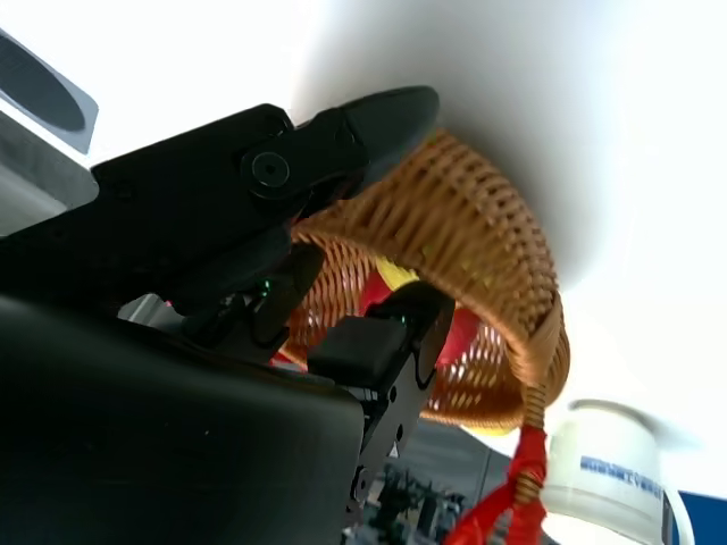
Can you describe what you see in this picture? My black gripper is at a woven basket holding red and yellow items, with a white cylindrical object nearby on a white surface.
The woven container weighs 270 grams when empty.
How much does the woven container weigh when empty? It weighs 270 grams when empty.
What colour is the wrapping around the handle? Red.
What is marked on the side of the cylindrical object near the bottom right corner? It has a line of blue printed lettering on it.
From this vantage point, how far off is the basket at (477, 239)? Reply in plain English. Estimated at 0.163 meters.
